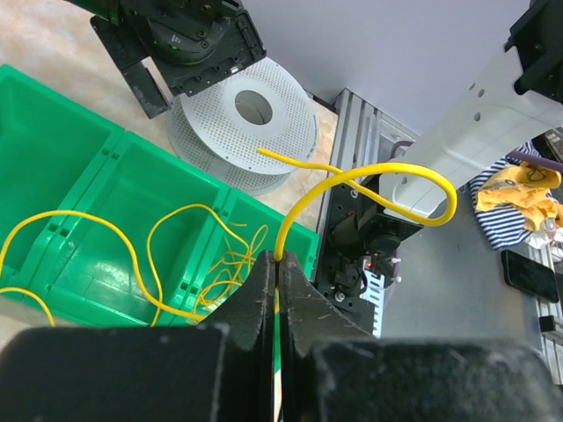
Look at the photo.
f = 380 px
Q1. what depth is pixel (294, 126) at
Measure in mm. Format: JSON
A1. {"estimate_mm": 524}

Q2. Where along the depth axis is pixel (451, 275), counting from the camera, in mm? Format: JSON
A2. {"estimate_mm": 657}

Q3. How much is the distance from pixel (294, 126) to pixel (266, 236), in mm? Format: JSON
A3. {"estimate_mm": 168}

